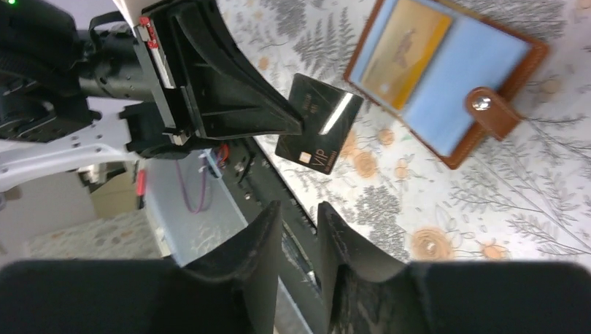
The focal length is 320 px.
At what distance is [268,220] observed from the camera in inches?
4.46

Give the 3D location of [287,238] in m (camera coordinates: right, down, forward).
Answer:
(-0.012, 0.104, 0.455)

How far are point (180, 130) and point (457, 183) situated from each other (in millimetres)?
234

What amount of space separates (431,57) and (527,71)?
7.5 cm

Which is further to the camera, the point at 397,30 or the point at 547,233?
the point at 397,30

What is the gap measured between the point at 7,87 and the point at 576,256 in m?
0.429

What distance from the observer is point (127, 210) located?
2.310 metres

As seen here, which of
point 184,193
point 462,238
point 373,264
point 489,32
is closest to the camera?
point 373,264

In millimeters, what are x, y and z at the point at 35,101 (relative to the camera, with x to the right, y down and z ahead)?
(-207, -52, 252)

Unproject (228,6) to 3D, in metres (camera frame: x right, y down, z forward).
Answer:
(-0.106, -0.251, 0.494)

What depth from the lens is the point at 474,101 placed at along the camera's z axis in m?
0.215

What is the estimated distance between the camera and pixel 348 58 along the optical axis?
33.7 centimetres

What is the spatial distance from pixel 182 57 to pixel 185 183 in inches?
20.33

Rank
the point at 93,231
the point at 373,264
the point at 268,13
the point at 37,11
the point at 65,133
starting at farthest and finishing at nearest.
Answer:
the point at 93,231
the point at 268,13
the point at 65,133
the point at 37,11
the point at 373,264

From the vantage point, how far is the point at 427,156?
0.286 metres

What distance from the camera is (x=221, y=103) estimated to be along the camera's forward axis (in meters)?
0.250

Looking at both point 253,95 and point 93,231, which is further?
point 93,231

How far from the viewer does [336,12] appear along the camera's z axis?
0.340 metres

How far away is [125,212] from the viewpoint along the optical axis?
229.6 centimetres

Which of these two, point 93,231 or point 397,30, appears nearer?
point 397,30

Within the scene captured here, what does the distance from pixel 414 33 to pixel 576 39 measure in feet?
0.362

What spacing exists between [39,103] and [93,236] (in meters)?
2.238

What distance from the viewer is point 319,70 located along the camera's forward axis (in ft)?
1.212
